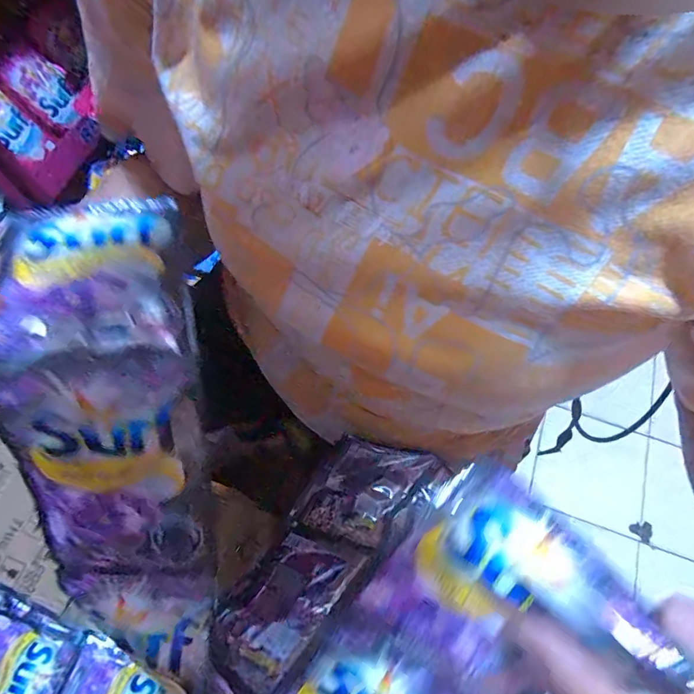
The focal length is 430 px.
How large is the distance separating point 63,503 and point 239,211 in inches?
6.54

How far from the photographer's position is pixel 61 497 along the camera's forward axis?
206 mm

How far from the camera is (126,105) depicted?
0.960 feet

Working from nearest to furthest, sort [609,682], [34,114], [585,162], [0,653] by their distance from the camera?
[609,682]
[585,162]
[0,653]
[34,114]

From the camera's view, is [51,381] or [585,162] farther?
[51,381]

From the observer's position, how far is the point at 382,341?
8.66 inches

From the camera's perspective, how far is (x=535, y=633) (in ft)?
0.507

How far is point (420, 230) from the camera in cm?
19.2

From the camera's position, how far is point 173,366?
200 millimetres

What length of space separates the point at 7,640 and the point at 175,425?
1.539 ft

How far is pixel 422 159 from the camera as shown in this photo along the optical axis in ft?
0.602

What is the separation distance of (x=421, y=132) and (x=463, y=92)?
0.021 metres

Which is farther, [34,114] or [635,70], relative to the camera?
[34,114]

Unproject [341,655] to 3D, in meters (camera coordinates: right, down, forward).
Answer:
(-0.002, 0.145, 0.200)

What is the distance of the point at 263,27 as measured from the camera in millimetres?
184

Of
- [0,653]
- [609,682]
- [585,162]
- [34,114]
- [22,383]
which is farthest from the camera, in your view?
[34,114]

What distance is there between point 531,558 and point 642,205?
0.432ft

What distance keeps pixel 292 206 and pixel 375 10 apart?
0.083m

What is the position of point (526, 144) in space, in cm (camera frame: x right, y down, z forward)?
(6.8, -7.7, 16.4)

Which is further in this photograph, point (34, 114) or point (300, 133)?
point (34, 114)

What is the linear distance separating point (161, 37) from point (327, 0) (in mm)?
84

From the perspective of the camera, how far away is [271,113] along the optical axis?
0.652ft

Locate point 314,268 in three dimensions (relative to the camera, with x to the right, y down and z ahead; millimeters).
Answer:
(-16, -39, 216)
